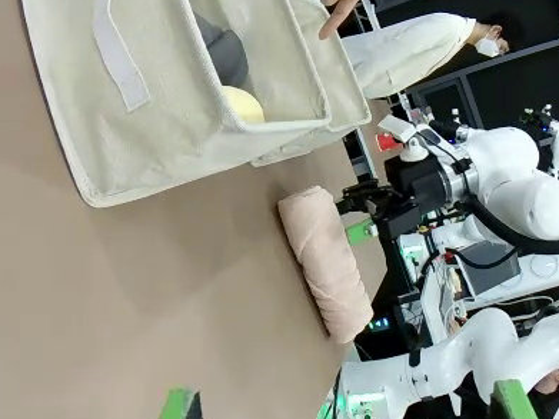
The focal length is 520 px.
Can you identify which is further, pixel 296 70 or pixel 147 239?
pixel 296 70

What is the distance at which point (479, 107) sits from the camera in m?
4.14

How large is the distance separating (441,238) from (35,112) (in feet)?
6.52

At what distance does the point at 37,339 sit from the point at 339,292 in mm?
461

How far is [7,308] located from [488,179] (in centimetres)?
63.9

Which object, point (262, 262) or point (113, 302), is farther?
point (262, 262)

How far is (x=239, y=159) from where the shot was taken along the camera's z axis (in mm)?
497

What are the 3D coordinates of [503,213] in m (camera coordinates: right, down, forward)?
(0.313, 0.002, 0.682)

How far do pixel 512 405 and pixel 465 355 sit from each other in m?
0.97

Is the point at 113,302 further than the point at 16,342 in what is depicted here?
Yes

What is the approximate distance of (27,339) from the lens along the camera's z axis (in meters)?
0.28

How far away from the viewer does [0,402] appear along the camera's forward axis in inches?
9.80

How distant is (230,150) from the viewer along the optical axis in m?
0.41

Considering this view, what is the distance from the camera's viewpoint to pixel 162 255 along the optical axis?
17.34 inches

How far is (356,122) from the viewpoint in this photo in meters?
0.81

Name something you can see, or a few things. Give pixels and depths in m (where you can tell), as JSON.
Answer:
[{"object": "yellow towel", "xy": [242, 103]}, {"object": "pink towel", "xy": [328, 262], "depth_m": 0.682}]

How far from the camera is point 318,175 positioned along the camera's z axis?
931 mm

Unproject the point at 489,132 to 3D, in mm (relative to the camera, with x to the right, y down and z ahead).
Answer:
(324, -125, 759)
